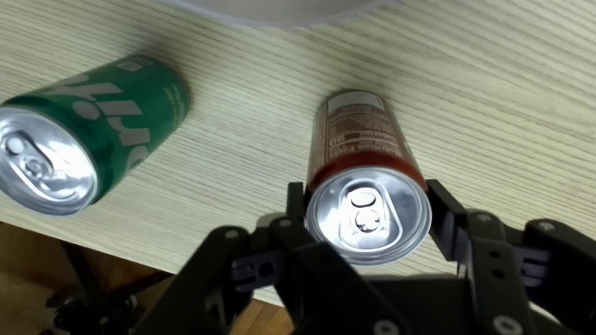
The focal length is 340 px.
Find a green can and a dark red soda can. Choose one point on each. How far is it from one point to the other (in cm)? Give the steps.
Green can: pixel (135, 116), depth ≈ 17.3 cm
Dark red soda can: pixel (362, 135), depth ≈ 15.7 cm
Gap across the image ≈ 11.3 cm
Depth gap = 17.3 − 15.7 = 1.6 cm
Total distance = √(gap across the image² + depth gap²) = √(11.3² + 1.6²) = 11.4 cm
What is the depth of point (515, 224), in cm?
26.7
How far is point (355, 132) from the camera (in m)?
0.16
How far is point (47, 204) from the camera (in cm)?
15.5
